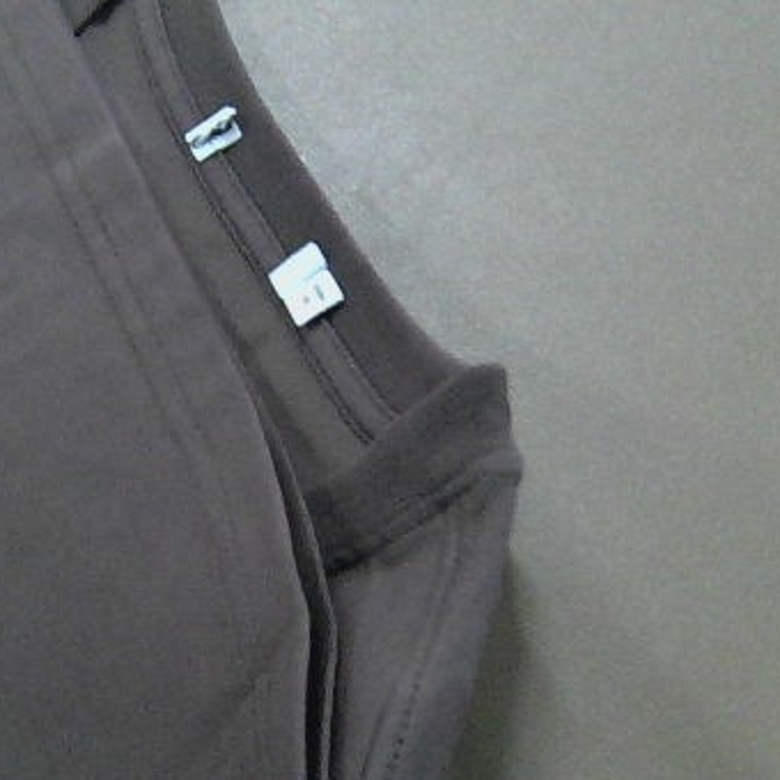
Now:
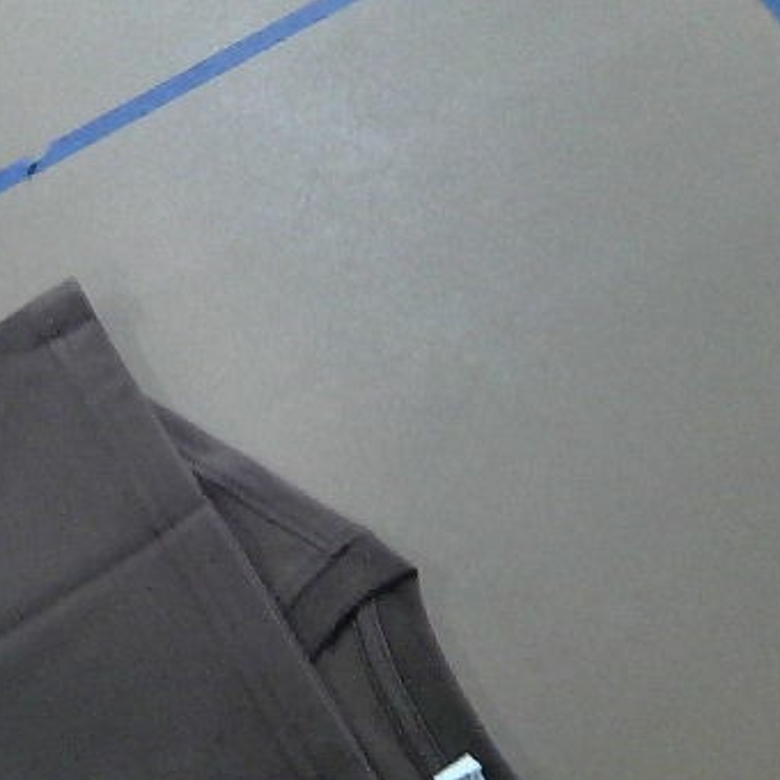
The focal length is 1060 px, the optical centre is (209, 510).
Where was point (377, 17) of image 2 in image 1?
out of view
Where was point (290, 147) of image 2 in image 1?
out of view
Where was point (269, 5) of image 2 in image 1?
out of view
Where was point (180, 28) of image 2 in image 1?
out of view
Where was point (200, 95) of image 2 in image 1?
out of view
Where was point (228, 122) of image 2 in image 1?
out of view
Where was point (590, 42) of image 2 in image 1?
out of view
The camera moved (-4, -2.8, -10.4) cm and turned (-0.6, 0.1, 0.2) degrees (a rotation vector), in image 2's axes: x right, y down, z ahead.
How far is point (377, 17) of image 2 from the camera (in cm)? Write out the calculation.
Same point in image 1: out of view, so can't triangulate
Depth ≈ 41.6 cm
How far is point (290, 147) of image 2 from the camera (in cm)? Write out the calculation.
Same point in image 1: out of view, so can't triangulate
Depth ≈ 40.6 cm
